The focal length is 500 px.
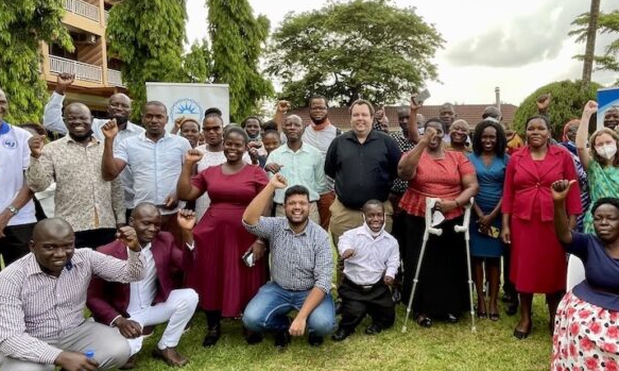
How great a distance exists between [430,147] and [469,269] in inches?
51.2

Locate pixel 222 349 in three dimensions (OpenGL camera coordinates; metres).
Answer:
(-0.76, -1.48, -4.60)

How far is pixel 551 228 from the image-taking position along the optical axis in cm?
429

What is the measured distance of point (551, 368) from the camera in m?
3.51

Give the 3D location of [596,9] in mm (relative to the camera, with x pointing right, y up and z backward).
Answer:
(8074, 4963, -13408)

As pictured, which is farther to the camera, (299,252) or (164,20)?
(164,20)

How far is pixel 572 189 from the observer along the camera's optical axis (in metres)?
4.26

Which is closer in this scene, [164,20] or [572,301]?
[572,301]

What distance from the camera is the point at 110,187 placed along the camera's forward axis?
4871 millimetres

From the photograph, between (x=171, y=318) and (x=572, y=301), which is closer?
(x=572, y=301)

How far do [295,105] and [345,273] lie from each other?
3281 cm

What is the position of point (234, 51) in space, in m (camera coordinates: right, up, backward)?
(-2.93, 5.47, -21.90)

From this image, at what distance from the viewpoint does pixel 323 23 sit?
35.5 meters

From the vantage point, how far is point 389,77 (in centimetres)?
3424

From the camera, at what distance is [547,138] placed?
4.39 metres

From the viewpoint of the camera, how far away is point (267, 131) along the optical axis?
7111 millimetres

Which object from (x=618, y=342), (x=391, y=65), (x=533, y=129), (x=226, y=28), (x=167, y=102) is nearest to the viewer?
(x=618, y=342)

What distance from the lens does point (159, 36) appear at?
60.5 ft

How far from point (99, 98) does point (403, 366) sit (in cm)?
2437

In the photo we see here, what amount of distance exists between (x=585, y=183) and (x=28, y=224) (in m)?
5.20

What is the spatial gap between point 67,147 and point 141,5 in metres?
15.3

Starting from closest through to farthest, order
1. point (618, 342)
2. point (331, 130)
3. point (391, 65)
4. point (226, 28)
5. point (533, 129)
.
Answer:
point (618, 342)
point (533, 129)
point (331, 130)
point (226, 28)
point (391, 65)

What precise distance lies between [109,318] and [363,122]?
2.81 meters
